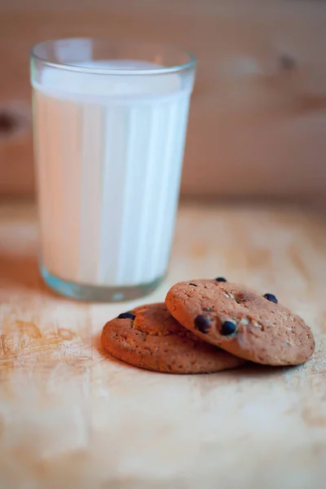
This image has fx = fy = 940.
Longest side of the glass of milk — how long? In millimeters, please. 114mm.
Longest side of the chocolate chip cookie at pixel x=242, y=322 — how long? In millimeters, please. 62mm.
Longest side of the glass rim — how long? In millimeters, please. 70mm.
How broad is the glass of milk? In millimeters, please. 64mm.
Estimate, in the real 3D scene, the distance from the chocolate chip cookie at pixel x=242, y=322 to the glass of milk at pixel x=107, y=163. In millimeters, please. 93mm.
